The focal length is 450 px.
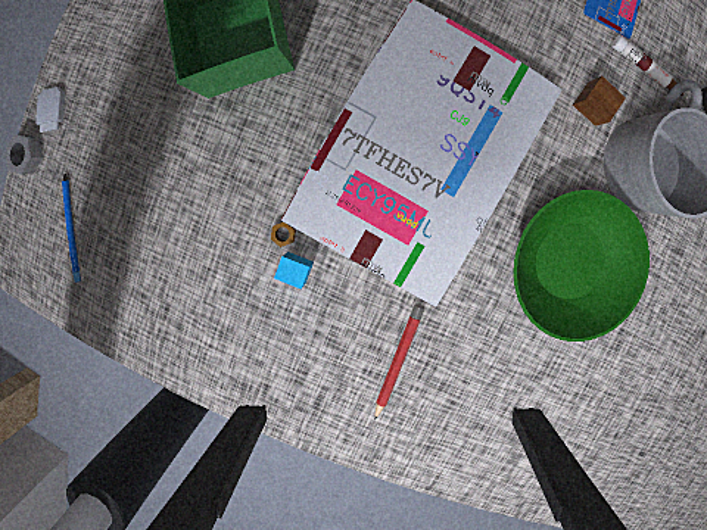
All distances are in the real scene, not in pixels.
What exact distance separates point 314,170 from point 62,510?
2.016 m

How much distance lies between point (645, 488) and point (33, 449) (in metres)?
1.921

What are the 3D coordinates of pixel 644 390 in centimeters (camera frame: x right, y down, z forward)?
(30.4, 13.5, 39.7)

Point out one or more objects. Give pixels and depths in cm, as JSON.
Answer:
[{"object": "pencil", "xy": [399, 358], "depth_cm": 39.5}, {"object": "bowl", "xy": [581, 265], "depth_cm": 37.6}, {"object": "mug", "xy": [676, 159], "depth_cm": 35.1}, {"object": "book", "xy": [421, 152], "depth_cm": 35.6}, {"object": "cube", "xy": [598, 100], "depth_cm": 32.5}, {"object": "nut", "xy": [276, 234], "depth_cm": 38.5}]

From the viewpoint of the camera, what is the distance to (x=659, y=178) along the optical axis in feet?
1.168

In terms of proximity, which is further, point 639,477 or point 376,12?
point 639,477

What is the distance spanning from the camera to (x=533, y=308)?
366 millimetres

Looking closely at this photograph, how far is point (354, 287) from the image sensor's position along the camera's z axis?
1.298ft

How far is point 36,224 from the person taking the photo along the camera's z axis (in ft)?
1.331

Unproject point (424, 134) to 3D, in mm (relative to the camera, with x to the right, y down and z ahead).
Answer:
(57, -105, 353)

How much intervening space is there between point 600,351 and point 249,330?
0.337 m

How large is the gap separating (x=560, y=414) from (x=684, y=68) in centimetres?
37.6

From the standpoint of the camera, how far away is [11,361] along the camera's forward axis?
1.411 meters

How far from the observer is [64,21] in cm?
36.7

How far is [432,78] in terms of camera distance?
34.5cm

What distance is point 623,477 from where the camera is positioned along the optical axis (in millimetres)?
417
